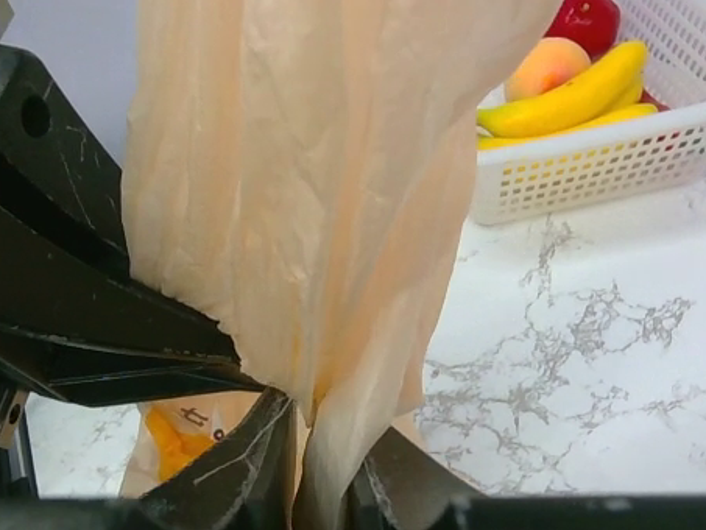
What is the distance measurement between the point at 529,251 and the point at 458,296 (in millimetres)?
74

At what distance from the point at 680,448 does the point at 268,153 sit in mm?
373

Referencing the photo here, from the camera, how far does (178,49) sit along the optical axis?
0.375 ft

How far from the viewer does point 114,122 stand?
69.2 cm

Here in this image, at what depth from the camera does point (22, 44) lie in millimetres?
603

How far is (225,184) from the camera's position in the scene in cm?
12.3

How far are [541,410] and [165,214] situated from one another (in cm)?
34.3

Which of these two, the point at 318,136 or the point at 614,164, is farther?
the point at 614,164

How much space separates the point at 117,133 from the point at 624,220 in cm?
54.2

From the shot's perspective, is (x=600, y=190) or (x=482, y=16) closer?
(x=482, y=16)

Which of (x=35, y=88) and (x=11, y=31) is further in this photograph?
(x=11, y=31)

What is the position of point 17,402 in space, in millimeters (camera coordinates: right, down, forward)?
(-96, 40, 168)

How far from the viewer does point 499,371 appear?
1.433 ft

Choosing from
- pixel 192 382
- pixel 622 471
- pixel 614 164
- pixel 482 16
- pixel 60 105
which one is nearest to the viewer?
pixel 482 16

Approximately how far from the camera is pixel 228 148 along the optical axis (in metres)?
0.12

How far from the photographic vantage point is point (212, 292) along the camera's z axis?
14.5 cm

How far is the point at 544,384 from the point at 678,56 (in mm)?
339

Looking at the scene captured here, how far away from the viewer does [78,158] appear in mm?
124

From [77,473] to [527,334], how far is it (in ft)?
1.15

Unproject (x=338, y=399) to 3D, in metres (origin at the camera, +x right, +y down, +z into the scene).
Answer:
(-0.002, 0.023, 0.105)

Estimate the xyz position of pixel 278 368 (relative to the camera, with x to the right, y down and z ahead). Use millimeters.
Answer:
(-15, 21, 120)

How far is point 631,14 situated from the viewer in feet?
2.06

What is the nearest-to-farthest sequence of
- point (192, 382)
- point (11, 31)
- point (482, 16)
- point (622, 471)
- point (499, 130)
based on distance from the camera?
point (482, 16), point (192, 382), point (622, 471), point (499, 130), point (11, 31)
